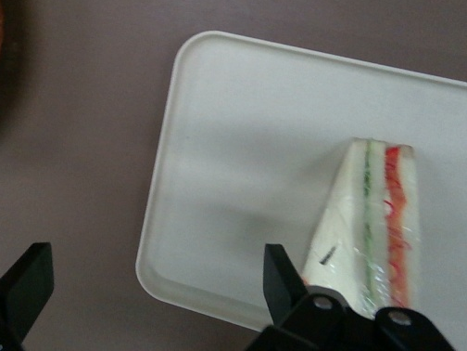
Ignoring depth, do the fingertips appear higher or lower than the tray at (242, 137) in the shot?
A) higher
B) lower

B) lower

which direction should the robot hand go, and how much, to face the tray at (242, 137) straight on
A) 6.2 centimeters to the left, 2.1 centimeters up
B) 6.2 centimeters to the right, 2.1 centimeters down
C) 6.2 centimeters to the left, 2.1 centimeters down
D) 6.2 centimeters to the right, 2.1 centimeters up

D) 6.2 centimeters to the right, 2.1 centimeters up

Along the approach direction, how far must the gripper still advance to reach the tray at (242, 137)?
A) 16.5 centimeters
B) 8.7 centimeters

A) 16.5 centimeters

